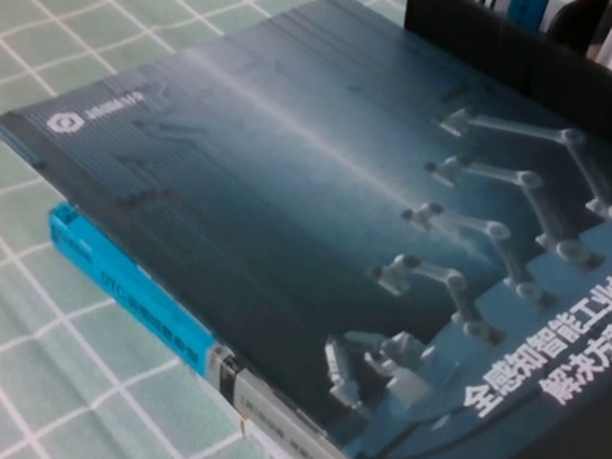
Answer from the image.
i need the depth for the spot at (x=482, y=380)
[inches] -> about 13.7 in
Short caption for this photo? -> Stacked books on a checked cloth
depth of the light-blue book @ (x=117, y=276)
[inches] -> about 16.6 in
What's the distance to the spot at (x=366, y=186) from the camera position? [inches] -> about 17.1 in
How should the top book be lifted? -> Grip its edge, keep it level
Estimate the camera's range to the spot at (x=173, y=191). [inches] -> about 16.8 in
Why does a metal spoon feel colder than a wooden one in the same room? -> Metal conducts heat away from your hand faster than wood does.
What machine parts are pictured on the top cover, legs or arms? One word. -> Arms
